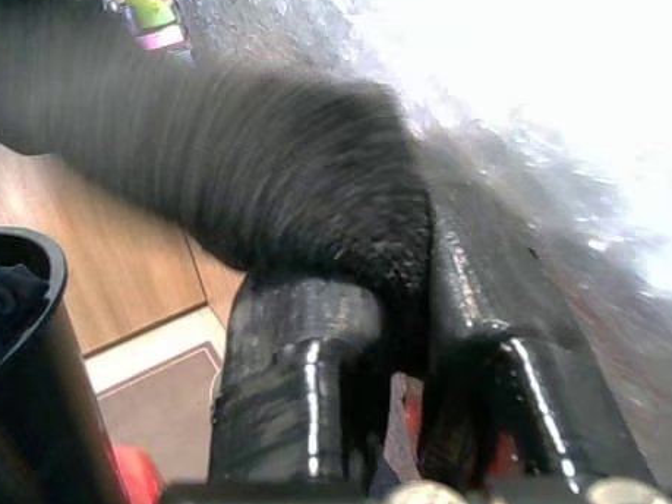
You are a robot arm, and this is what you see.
Let me know the depth of the point at x=297, y=201. No need to be exact. Answer: 0.06 m
How far into the scene is the point at x=281, y=205, counting from the camera? No need to be exact. Answer: 0.06 m
What's the depth to the point at x=344, y=249? No need to be exact. Answer: 0.06 m
Depth reading at the point at x=467, y=292? No need to be exact. Answer: 0.06 m
Estimate the distance from the camera to the point at x=540, y=490. No need to be exact. Answer: 0.07 m
Give me the direct distance from the point at x=603, y=503 to the point at x=281, y=205. No need to be exact. Answer: 0.05 m
